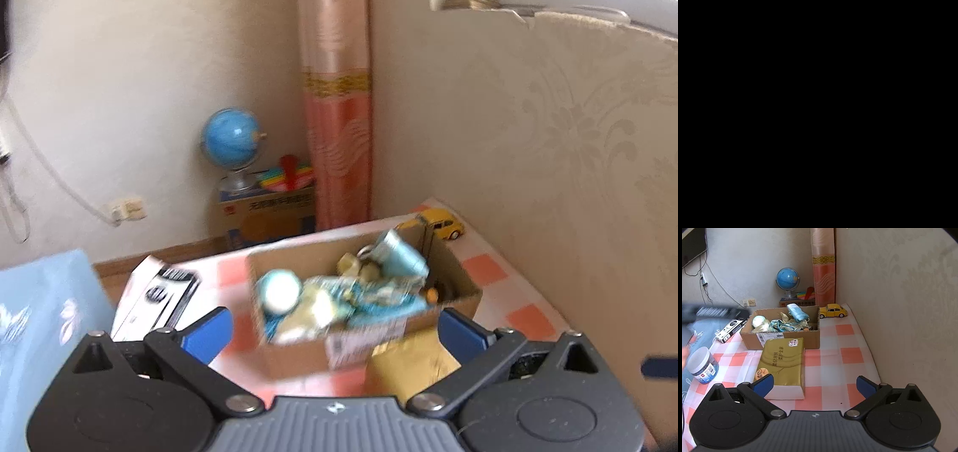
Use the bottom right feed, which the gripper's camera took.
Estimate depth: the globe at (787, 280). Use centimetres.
96 centimetres
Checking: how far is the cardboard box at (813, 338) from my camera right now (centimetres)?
32 centimetres
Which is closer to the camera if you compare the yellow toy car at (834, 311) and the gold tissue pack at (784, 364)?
The gold tissue pack
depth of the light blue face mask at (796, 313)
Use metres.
0.34 metres
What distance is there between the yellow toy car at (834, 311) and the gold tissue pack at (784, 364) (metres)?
0.30 metres
